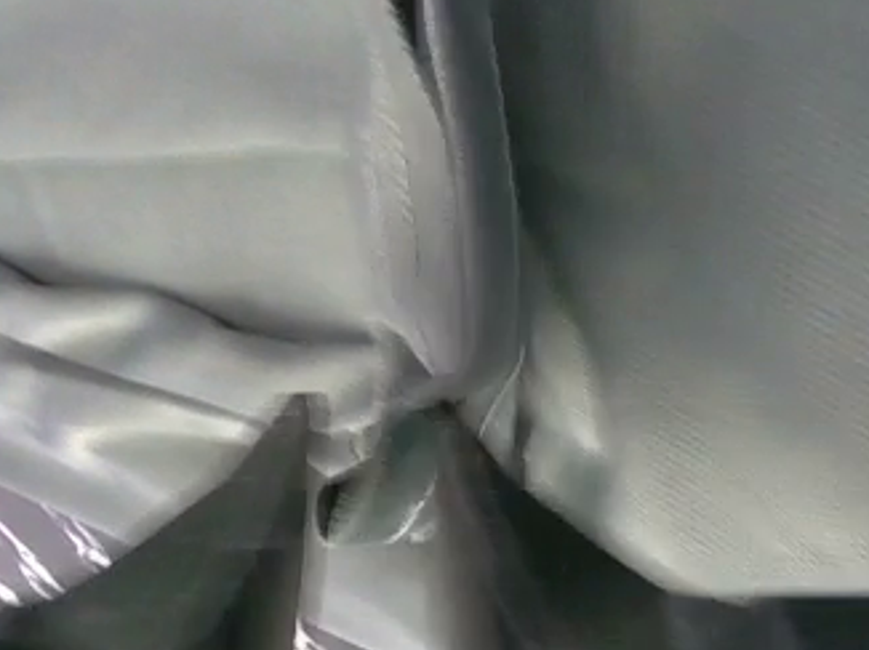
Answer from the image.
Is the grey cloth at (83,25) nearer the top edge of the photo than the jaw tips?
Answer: yes
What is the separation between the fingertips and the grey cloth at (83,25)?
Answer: 11.3 cm
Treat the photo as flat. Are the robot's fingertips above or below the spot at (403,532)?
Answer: above
